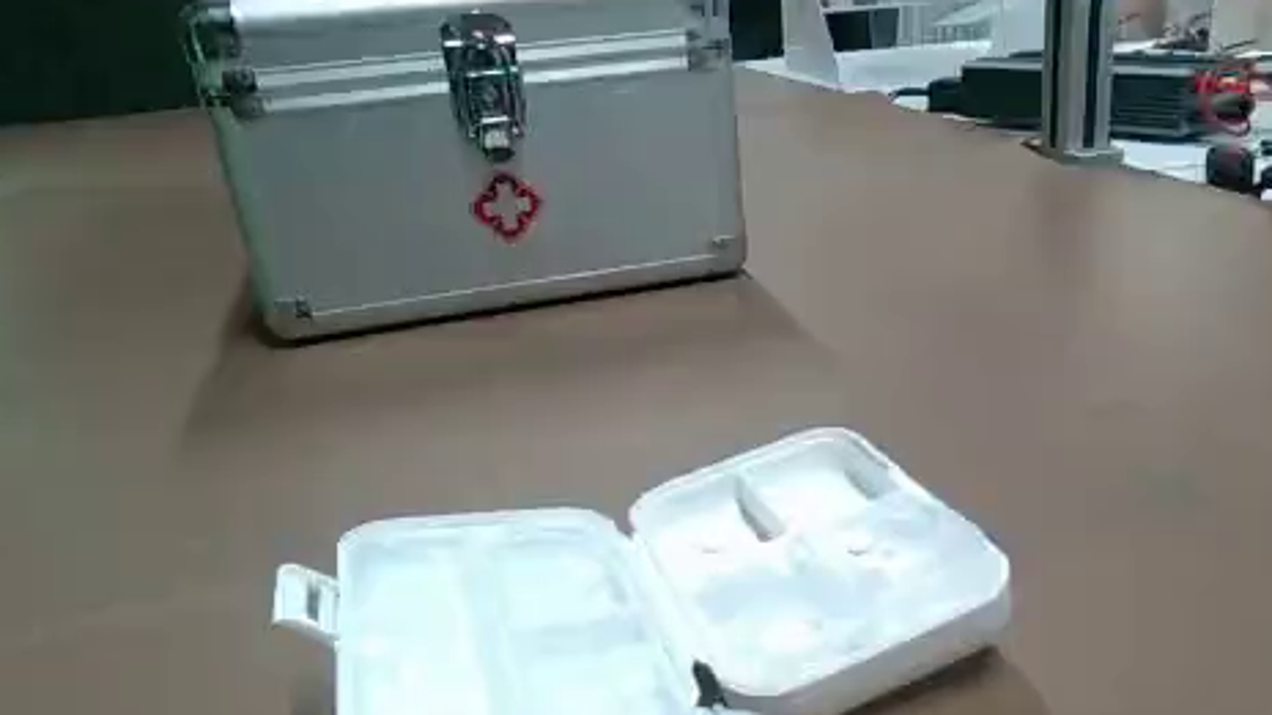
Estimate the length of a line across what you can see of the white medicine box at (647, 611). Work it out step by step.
Real size ≈ 15.3 cm
Endpoints: (334, 684), (983, 534)
Size in pixels = √((983 - 334)² + (684 - 534)²) = 666 px
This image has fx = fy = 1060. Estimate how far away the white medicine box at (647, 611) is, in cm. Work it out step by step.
Depth = focal length · real size / size in pixels = 1060 · 15.3 / 666 = 24.4 cm
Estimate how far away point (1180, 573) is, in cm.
29.2
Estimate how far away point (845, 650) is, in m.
0.238
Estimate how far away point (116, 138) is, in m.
1.374
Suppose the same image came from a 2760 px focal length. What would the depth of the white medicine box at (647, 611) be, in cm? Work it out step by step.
Depth = focal length · real size / size in pixels = 2760 · 15.3 / 666 = 63.4 cm
